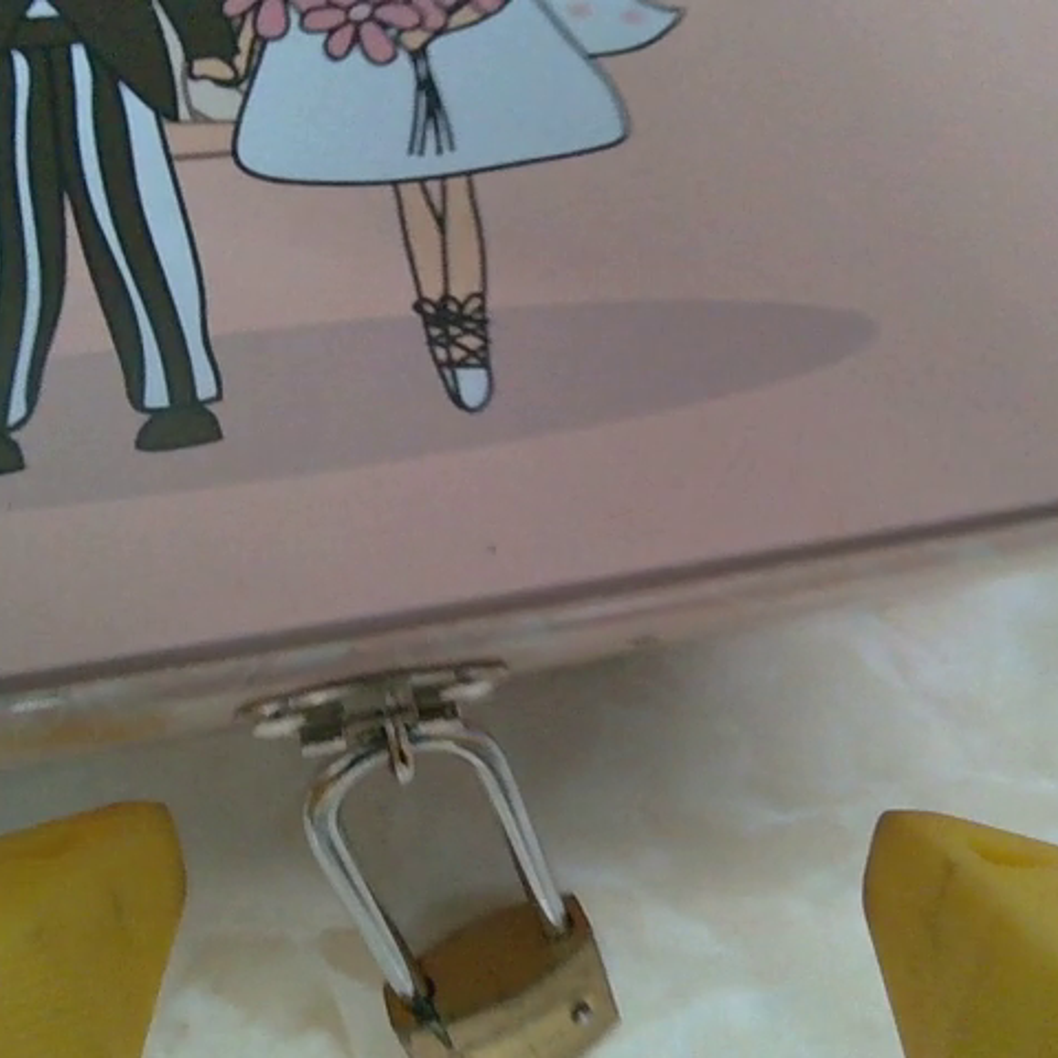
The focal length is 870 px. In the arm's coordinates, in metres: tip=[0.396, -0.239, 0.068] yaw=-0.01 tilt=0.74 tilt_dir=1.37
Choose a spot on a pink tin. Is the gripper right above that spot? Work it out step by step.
Pink tin: at (752, 441)
Going straight down, the gripper lands at: (467, 826)
Gap right in the image ≈ 0.013 m
Gap up in the image ≈ 0.035 m
Image right, in the arm's axes = (cos(yaw), sin(yaw)) = (cos(-0.01), sin(-0.01)) = (1.000, -0.010)
Image up, in the arm's axes = (-sin(yaw), cos(yaw)) = (0.010, 1.000)
Move = gap right × image right + gap up × image up = 0.013 × (1.000, -0.010) + 0.035 × (0.010, 1.000) = (0.013, 0.035) m
Goal = tip + move = (0.396, -0.239) + (0.013, 0.035) = (0.409, -0.204) m
Length of the move = √(0.013² + 0.035²) = 0.037 m
Lined up (within 0.02 m)? 0.037 ≥ 0.02, so no
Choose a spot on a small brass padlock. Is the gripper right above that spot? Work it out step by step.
Small brass padlock: at (499, 988)
Going straight down, the gripper lands at: (467, 826)
Gap right in the image ≈ 0.002 m
Gap up in the image ≈ -0.021 m
Image right, in the arm's axes = (cos(yaw), sin(yaw)) = (cos(-0.01), sin(-0.01)) = (1.000, -0.010)
Image up, in the arm's axes = (-sin(yaw), cos(yaw)) = (0.010, 1.000)
Move = gap right × image right + gap up × image up = 0.002 × (1.000, -0.010) + (-0.021) × (0.010, 1.000) = (0.002, -0.021) m
Goal = tip + move = (0.396, -0.239) + (0.002, -0.021) = (0.398, -0.260) m
Length of the move = √(0.002² + (-0.021)²) = 0.021 m
Lined up (within 0.02 m)? 0.021 ≥ 0.02, so no
